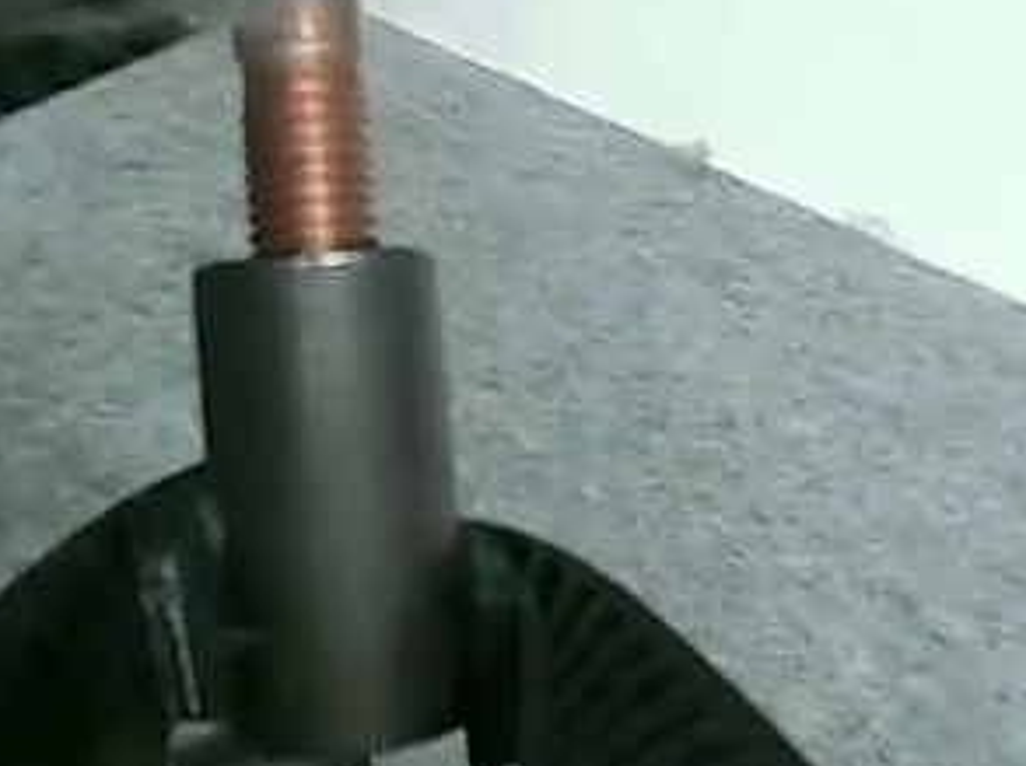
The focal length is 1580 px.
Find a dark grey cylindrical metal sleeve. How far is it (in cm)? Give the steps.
Position in the image: (320, 351)
Edges: (313, 262), (354, 753)
Size in pixels = √((354 − 313)² + (753 − 262)²) = 493 px
True size ≈ 3.4 cm
Distance = focal length × true size ÷ size in pixels = 1580 × 3.4 ÷ 493 = 10.9 cm
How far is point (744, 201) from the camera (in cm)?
50.4
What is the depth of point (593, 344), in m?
0.414
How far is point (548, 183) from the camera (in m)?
0.491
